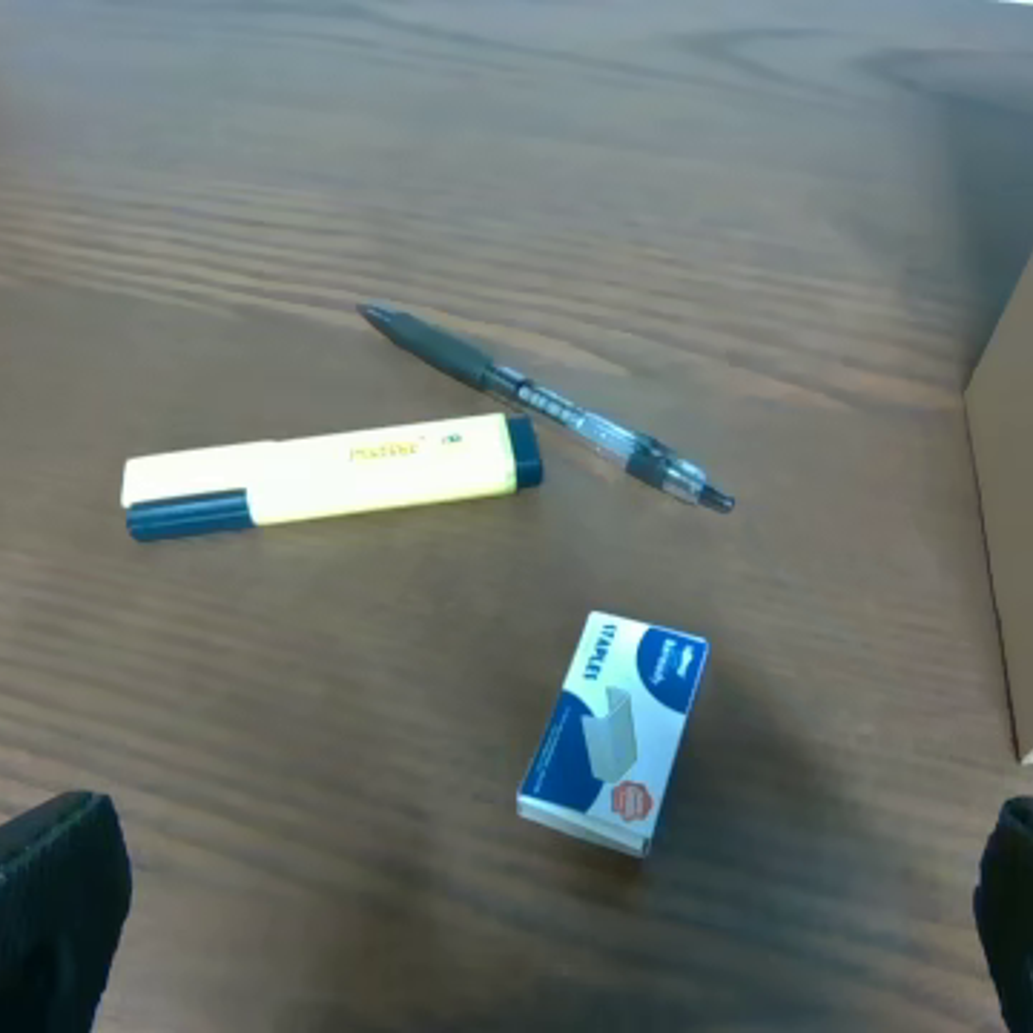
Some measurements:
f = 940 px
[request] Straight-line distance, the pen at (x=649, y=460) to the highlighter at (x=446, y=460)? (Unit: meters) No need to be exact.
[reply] 0.06
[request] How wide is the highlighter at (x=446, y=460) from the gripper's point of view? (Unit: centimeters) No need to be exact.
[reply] 2
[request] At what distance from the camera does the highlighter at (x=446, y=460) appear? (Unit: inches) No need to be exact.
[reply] 11
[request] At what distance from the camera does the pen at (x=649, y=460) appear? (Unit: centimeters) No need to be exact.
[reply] 28
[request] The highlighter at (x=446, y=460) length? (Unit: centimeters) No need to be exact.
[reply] 12
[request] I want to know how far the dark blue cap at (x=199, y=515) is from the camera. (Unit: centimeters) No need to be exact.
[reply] 26
